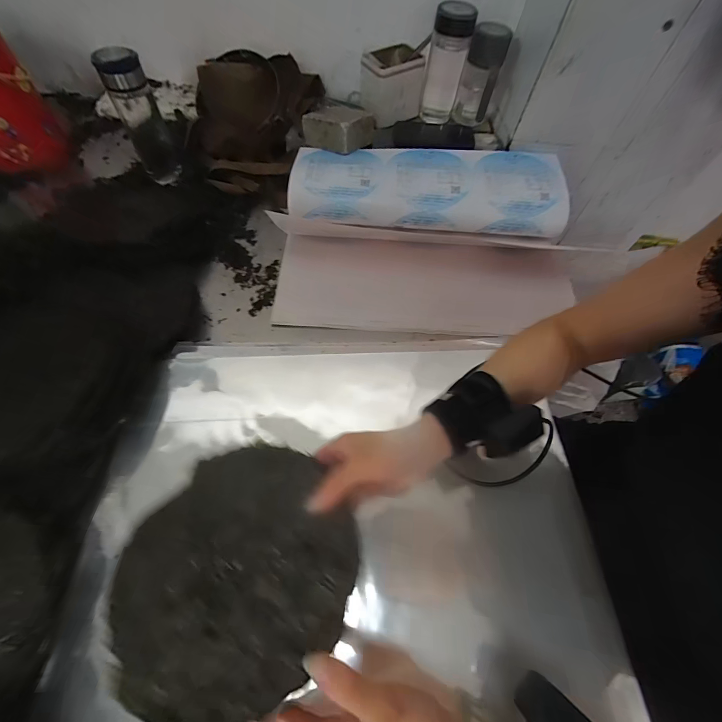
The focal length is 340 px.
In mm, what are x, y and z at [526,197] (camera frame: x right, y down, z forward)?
(291, -288, 589)

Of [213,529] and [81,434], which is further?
[81,434]

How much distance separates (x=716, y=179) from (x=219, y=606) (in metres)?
1.17

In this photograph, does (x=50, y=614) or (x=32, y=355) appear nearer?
(x=50, y=614)

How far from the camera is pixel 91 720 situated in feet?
0.95

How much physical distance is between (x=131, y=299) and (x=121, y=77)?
344mm

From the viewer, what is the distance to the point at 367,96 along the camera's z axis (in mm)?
713

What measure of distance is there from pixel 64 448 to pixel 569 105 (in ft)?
3.08

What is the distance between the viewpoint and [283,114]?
68.0 cm

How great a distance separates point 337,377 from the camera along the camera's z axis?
471 millimetres

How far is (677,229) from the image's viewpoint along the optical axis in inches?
33.30

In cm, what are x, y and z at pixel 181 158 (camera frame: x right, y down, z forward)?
(-34.3, -38.9, 64.6)

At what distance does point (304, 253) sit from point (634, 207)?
81.5 cm

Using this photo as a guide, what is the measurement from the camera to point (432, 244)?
24.10 inches

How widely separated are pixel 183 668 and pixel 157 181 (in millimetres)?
741

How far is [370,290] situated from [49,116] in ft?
2.33

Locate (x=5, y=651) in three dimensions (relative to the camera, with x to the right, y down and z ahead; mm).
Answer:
(-283, 231, 273)

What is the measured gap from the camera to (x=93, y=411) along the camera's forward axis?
0.37m

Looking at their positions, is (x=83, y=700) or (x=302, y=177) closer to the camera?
(x=83, y=700)

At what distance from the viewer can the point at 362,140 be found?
0.65 m

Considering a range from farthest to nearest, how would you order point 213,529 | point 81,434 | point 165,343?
point 165,343
point 81,434
point 213,529

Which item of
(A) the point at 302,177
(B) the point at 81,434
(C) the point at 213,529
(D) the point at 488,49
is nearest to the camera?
(C) the point at 213,529

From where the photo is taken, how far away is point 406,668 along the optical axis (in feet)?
1.10
